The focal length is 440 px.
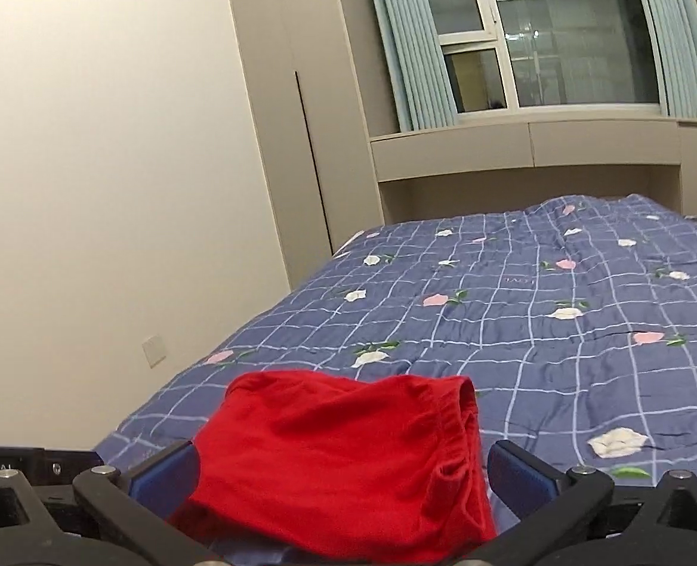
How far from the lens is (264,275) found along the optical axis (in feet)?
6.76

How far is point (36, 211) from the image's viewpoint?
1033 mm

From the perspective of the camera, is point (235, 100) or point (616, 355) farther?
point (235, 100)

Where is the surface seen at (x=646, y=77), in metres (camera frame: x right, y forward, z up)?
(1.705, 1.962, 1.255)

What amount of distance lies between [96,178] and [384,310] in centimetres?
107.1

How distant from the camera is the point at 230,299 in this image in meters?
1.82

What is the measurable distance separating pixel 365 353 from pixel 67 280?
3.324ft

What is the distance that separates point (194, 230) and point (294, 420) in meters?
1.43

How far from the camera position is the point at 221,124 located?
1.83 meters

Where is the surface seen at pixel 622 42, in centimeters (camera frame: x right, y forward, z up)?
(156.7, 196.0, 145.6)

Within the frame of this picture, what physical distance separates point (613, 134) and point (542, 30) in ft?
3.35

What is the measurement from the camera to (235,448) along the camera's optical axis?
0.33 m

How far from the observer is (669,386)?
0.34 m

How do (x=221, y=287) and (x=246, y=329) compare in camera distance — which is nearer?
(x=246, y=329)

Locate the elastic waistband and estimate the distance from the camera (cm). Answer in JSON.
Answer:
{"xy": [452, 408], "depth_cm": 30.9}

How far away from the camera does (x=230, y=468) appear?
29.2 cm

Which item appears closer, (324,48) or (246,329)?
(246,329)

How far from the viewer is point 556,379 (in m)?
0.43
